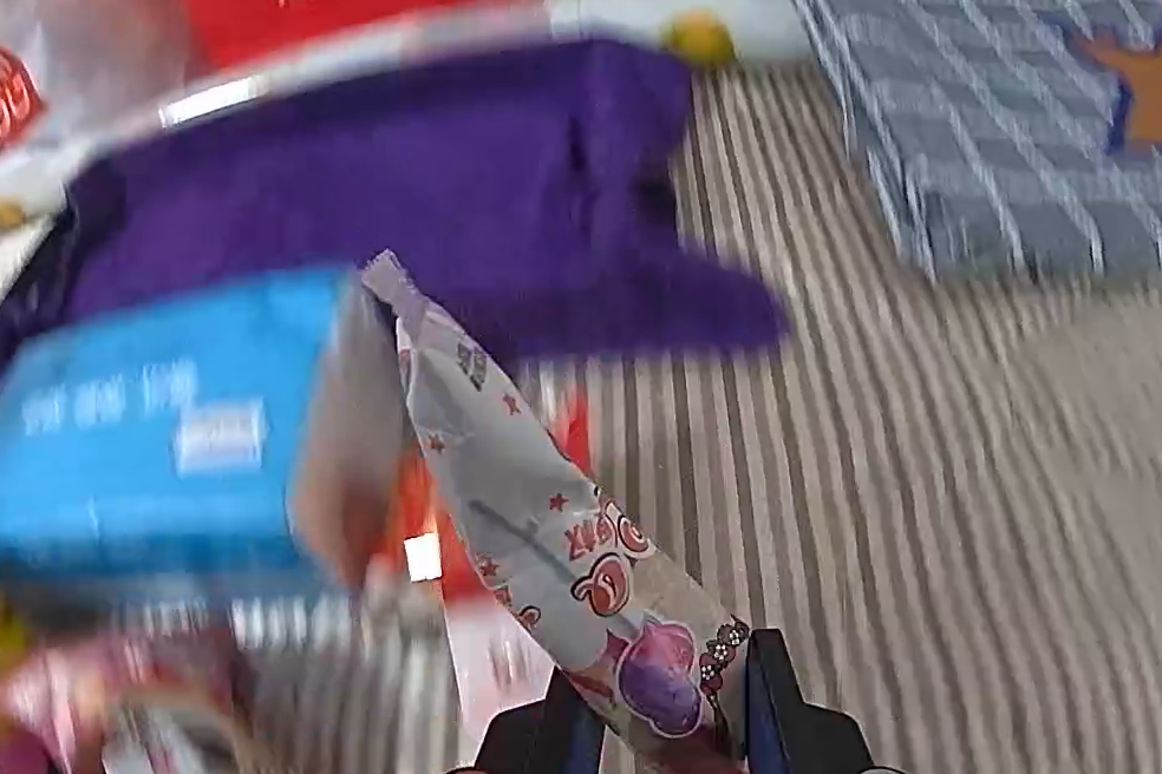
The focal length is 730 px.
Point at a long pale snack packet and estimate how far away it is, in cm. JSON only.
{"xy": [620, 617], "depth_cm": 10.0}
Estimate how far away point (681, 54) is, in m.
0.341
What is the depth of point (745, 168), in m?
0.310
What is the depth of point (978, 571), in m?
0.193
